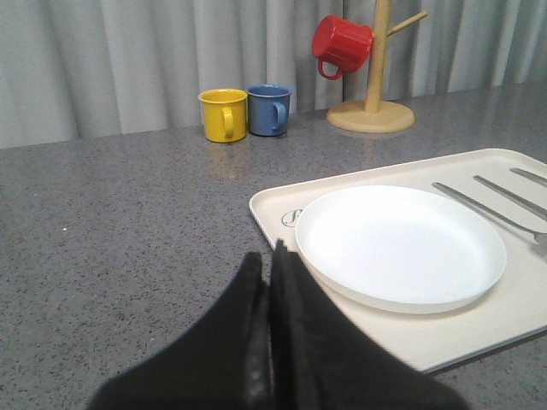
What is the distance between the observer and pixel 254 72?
29.66 inches

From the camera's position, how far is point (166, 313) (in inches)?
13.04

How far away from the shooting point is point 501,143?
0.635 m

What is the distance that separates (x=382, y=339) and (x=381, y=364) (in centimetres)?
25.8

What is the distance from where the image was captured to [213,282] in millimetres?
364

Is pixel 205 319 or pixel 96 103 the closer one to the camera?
pixel 205 319

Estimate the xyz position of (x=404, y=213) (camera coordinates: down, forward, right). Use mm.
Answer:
(29, 448, 139)

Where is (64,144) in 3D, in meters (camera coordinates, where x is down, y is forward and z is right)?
(-0.065, 0.668, -0.332)

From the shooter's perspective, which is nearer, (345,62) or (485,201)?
(485,201)

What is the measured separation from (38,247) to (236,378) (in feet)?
1.392

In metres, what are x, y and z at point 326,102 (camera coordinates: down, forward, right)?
(-0.161, 0.811, 0.100)

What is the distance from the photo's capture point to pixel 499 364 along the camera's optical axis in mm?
284

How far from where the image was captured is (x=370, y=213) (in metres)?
0.450

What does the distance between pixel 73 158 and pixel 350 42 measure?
448mm

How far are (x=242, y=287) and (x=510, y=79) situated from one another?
3.426 ft

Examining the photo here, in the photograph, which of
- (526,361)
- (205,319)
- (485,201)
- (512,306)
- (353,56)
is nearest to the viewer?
(205,319)

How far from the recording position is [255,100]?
0.658 meters

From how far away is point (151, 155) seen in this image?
620 millimetres

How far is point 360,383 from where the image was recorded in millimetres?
60

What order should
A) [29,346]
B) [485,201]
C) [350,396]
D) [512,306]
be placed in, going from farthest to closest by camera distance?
[485,201] > [512,306] > [29,346] > [350,396]

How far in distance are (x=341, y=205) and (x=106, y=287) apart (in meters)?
0.244

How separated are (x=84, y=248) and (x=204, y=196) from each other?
14.4cm

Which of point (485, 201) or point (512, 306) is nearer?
point (512, 306)
